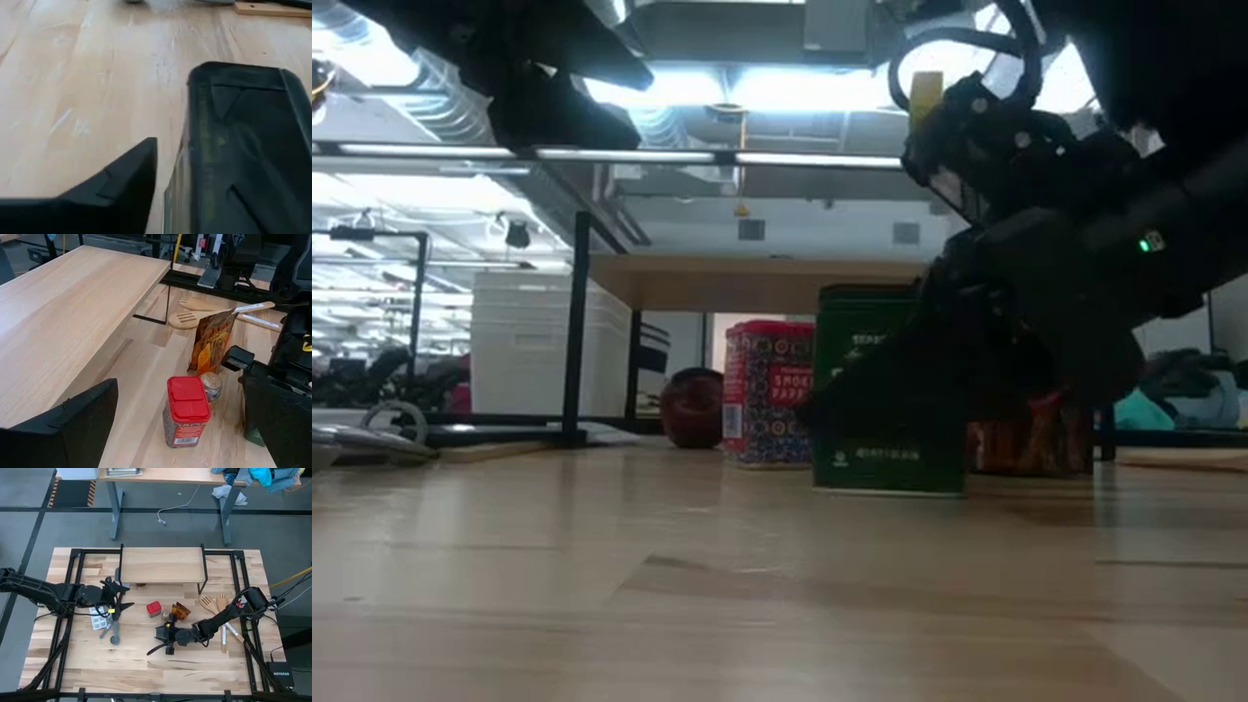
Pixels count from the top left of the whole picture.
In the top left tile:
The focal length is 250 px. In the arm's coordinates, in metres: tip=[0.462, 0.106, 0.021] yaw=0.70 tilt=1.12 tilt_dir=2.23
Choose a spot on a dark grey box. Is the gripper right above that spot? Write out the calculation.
Dark grey box: at (251, 155)
Spot straight below the gripper: (195, 183)
Offset right in the picture ~ 0.000 m
Offset up in the picture ~ -0.033 m (measured in the arm's xy plane; from this camera angle, the point appears above the landing spot)
Picture right, in the arm's axes = (cos(yaw), sin(yaw)) = (cos(0.70), sin(0.70)) = (0.765, 0.644)
Picture up, in the arm's axes = (-sin(yaw), cos(yaw)) = (-0.644, 0.765)
Move = offset right * picture right + offset up * picture up = 0.000 * (0.765, 0.644) + (-0.033) * (-0.644, 0.765) = (0.021, -0.025) m
Target = tip + move = (0.462, 0.106) + (0.021, -0.025) = (0.483, 0.081) m
Length of the move = sqrt(0.021**2 + (-0.025)**2) = 0.033 m
Lined up (within 0.02 m)? 0.033 >= 0.02, so no
